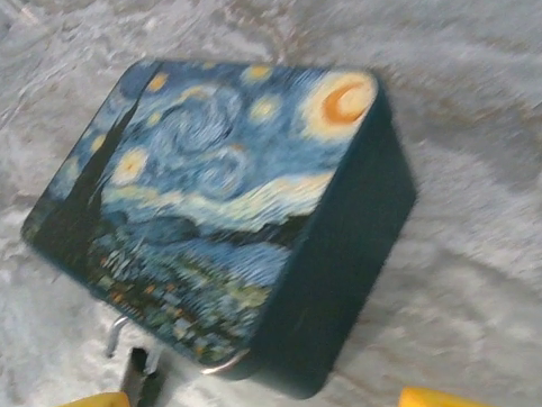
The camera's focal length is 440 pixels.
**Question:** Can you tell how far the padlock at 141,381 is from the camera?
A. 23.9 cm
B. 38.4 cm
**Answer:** A

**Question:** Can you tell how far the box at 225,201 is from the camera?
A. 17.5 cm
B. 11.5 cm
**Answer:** A

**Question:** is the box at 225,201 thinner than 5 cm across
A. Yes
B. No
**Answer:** B

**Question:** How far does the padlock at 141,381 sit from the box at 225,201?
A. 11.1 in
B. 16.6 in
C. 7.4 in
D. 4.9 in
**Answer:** D

